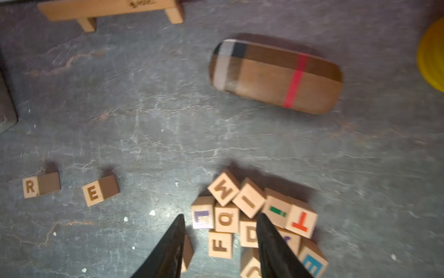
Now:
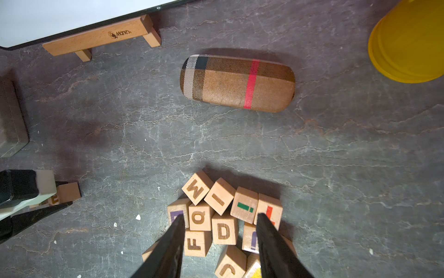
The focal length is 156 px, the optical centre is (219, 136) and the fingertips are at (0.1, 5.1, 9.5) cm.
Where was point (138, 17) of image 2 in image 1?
out of view
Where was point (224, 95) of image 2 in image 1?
[262, 89]
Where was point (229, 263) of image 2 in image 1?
[256, 265]
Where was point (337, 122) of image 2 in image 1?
[375, 129]
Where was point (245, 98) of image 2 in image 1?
[286, 96]
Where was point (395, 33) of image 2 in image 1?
out of view
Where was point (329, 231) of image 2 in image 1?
[355, 236]
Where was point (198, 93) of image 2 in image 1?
[232, 85]
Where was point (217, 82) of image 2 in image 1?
[256, 75]
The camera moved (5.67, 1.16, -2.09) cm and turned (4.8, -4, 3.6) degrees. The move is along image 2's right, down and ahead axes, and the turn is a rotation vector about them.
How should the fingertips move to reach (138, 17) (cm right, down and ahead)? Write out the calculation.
Match in image 1: out of view, so can't triangulate
Depth by eye ≈ 22.1 cm
Right of the camera ≈ -11.4 cm
Down from the camera ≈ -15.7 cm
Offset = (right, down, depth) - fingertips = (-11.4, -15.7, 22.1) - (0.1, 5.1, 9.5) = (-11.5, -20.8, 12.6) cm
If I closed now, would that point be between the fingertips? no
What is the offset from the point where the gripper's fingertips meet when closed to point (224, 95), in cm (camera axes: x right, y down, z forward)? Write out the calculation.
Match in image 1: (262, 89)
Lens distortion: small
Without the rotation = (262, 89) rotated by (-4.8, 4, -3.6) degrees = (270, 99)
Parallax in x = 270 - 224 = 46 px
Pixels from centre = 270 - 219 = 51 px
Depth = (focal length · move right - pixels from centre · move ahead) / parallax = (156 · 5.67 - 51 · (-2.09)) / 46 = (884.52 - (-106.59)) / 46 = 991.11 / 46 = 21.5 cm
Right of the camera ≈ 0.7 cm
Down from the camera ≈ -5.3 cm
Offset = (right, down, depth) - fingertips = (0.7, -5.3, 21.5) - (0.1, 5.1, 9.5) = (0.6, -10.4, 12.0) cm
If I closed now, would that point be between the fingertips? no
